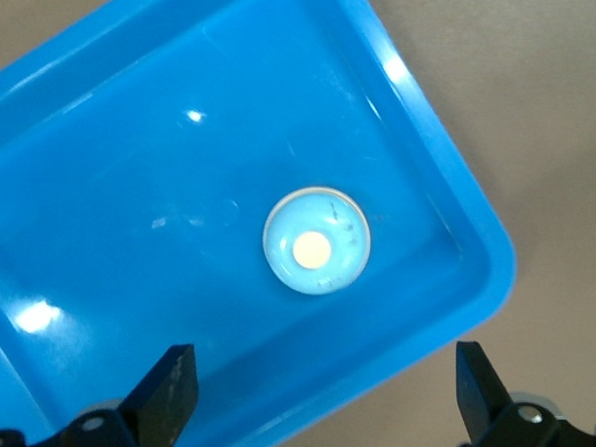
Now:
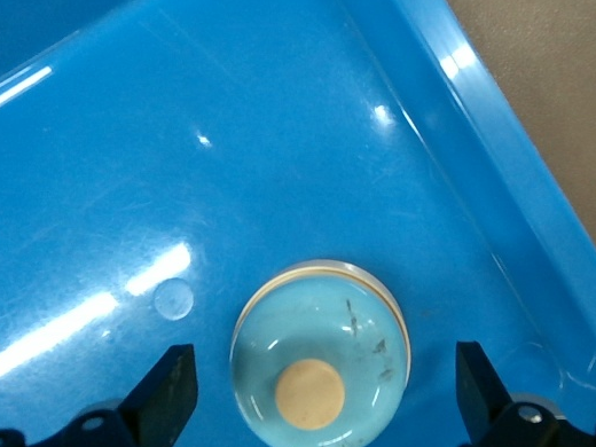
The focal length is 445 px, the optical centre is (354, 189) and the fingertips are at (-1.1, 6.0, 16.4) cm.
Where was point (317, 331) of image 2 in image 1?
[315, 219]
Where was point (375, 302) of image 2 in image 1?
[347, 205]
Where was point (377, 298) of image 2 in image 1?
[348, 204]
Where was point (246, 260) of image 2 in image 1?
[271, 184]
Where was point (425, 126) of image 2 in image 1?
[378, 104]
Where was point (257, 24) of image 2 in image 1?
[272, 40]
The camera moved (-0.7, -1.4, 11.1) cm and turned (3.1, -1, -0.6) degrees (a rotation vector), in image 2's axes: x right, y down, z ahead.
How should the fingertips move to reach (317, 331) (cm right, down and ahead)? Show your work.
Match in image 1: (315, 219)
Lens distortion: small
Corrected for the turn = (315, 219) rotated by (-3.1, 1, 0.6) degrees = (322, 243)
Parallax in y = 243 - 331 = -88 px
Pixels from centre = 243 - 189 = 54 px
Depth = (focal length * move down - pixels from centre * move ahead) / parallax = (445 * (-1.4) - 54 * 11.1) / (-88) = (-623 - 599.4) / (-88) = -1222.4 / (-88) = 13.9 cm
Right of the camera = (x - centre x) * depth / focal length = (317 - 354) * 13.9 / 445 = -1.2 cm
Down from the camera = (y - centre y) * depth / focal length = (331 - 189) * 13.9 / 445 = 4.4 cm
Offset = (right, down, depth) - fingertips = (-1.2, 4.4, 13.9) - (-1.1, 6.0, 16.4) = (-0.1, -1.6, -2.5) cm
Between the fingers? maybe
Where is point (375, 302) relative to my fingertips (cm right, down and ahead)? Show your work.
Match in image 1: (347, 205)
Lens distortion: small
Corrected for the turn = (347, 205) rotated by (-3.1, 1, 0.6) degrees = (354, 229)
Parallax in y = 229 - 302 = -73 px
Pixels from centre = 229 - 189 = 40 px
Depth = (focal length * move down - pixels from centre * move ahead) / parallax = (445 * (-1.4) - 40 * 11.1) / (-73) = (-623 - 444) / (-73) = -1067 / (-73) = 14.6 cm
Right of the camera = (x - centre x) * depth / focal length = (375 - 354) * 14.6 / 445 = 0.7 cm
Down from the camera = (y - centre y) * depth / focal length = (302 - 189) * 14.6 / 445 = 3.7 cm
Offset = (right, down, depth) - fingertips = (0.7, 3.7, 14.6) - (-1.1, 6.0, 16.4) = (1.8, -2.3, -1.8) cm
Between the fingers? no
